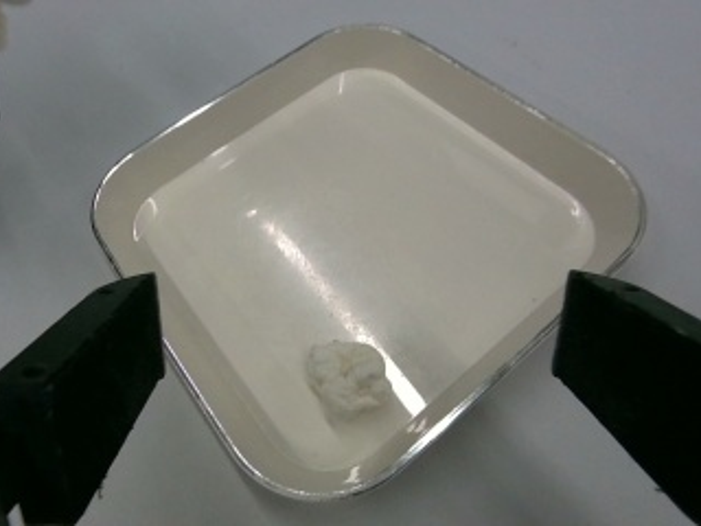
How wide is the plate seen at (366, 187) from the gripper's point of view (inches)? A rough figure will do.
6 inches
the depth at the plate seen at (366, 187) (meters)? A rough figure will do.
0.18 meters
